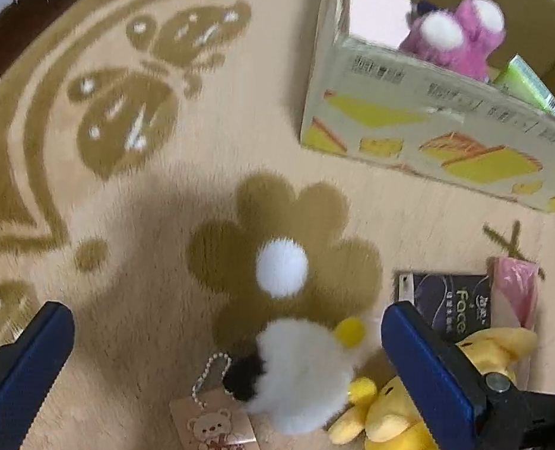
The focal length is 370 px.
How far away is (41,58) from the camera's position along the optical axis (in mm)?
257

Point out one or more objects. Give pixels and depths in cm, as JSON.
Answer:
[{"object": "rug", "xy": [126, 226], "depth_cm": 21.3}, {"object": "fluffy white plush keychain", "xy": [302, 390], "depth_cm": 15.6}]

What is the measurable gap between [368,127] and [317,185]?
0.053m

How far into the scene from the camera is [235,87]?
0.831 ft

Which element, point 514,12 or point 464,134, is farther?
point 514,12

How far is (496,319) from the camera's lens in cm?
21.2

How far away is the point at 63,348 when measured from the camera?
0.089 m

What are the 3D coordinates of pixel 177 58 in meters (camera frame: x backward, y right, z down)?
(-0.265, -0.078, -0.134)

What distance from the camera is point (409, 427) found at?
0.149 m

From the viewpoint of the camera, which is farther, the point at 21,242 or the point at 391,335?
the point at 21,242

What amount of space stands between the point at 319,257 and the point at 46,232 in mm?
183

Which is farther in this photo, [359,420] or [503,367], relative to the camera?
[359,420]

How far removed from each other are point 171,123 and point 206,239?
88 mm

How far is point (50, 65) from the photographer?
254mm

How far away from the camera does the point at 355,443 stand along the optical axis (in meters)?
0.193

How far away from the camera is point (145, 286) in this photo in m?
0.200

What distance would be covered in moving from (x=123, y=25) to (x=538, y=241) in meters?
0.411

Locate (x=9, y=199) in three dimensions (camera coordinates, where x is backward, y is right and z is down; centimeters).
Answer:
(-21.4, -19.4, -1.6)
